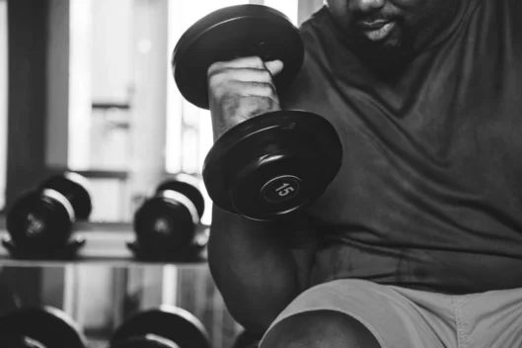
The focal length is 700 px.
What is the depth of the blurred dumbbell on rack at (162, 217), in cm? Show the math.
Endpoints: (178, 174), (178, 260)
Physical size ≈ 31.2 cm
Size in the image = 260 − 174 = 86 px
Depth = focal length × physical size ÷ size in the image = 700 × 31.2 ÷ 86 = 254.0 cm
